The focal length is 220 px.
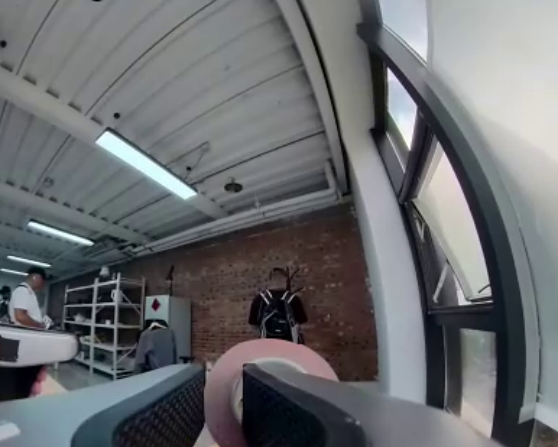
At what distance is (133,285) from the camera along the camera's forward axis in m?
3.76

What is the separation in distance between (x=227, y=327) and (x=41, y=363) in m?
3.16

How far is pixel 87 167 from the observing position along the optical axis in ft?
6.57

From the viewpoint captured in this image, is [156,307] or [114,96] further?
[156,307]

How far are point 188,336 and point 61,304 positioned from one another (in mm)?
4741

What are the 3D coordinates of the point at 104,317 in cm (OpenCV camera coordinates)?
(-371.7, 198.2, 344.8)

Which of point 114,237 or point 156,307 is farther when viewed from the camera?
point 114,237

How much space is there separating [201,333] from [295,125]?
10.227 ft

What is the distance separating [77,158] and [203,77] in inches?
69.31

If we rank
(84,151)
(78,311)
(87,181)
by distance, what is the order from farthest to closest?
1. (78,311)
2. (87,181)
3. (84,151)

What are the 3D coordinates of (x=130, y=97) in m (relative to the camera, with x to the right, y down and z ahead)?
(-1.167, -1.124, 1.476)

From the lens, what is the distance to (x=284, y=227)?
10.451 feet

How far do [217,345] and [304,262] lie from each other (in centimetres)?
176.8

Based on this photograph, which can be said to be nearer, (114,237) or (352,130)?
(352,130)

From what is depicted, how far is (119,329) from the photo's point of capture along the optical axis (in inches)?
132.78

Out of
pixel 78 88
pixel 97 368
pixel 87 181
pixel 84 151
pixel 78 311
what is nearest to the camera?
pixel 78 88

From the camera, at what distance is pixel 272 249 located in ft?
10.25

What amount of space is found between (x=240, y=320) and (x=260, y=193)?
188.5cm

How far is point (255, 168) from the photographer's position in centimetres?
272.7

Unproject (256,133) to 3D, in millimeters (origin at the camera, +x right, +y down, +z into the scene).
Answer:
(-203, -922, 2211)

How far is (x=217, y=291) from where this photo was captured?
10.364 feet

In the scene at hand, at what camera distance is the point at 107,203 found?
9.075ft

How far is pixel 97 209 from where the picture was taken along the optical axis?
2831 millimetres
